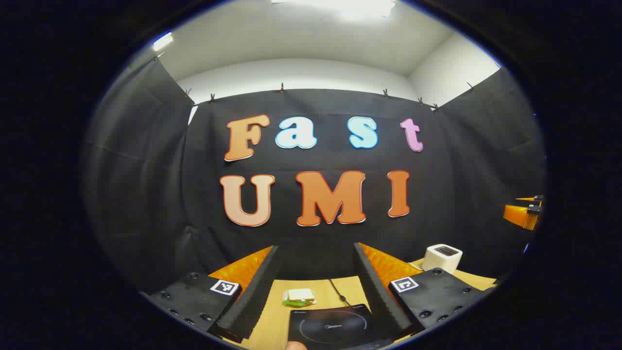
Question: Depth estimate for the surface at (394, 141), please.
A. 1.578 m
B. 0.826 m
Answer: B.

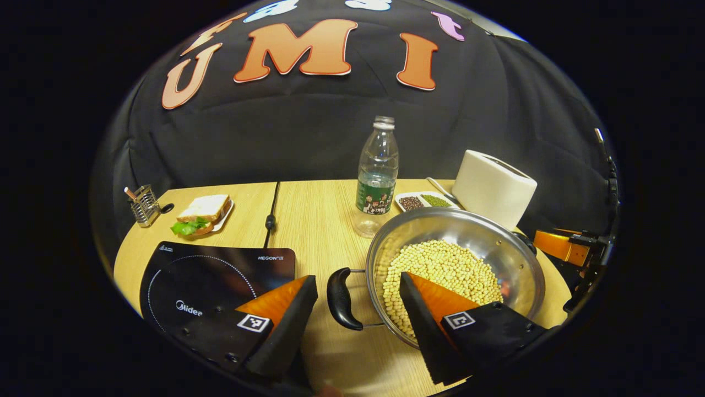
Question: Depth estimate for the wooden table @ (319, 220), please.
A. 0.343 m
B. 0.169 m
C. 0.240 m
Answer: A.

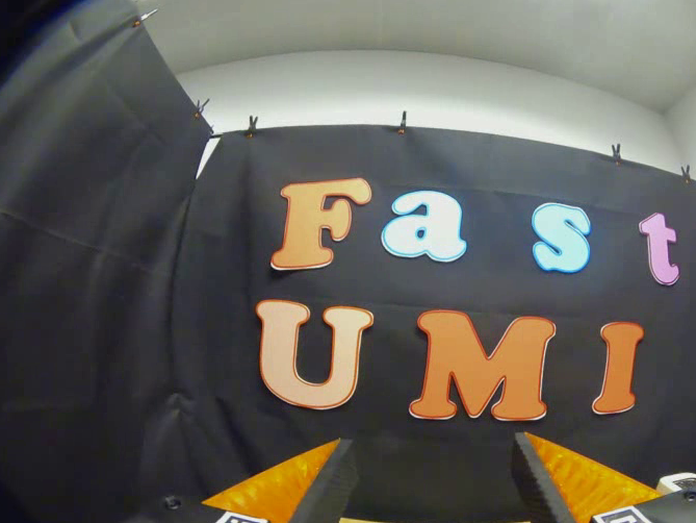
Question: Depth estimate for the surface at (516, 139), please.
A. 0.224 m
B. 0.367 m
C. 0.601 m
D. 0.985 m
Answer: D.

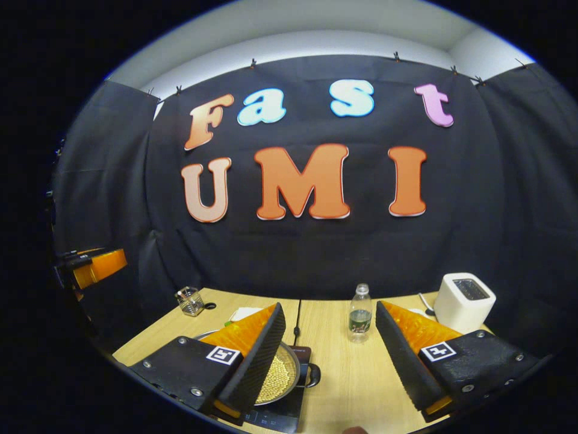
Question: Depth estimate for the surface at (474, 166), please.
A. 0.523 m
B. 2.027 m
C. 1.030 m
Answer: A.

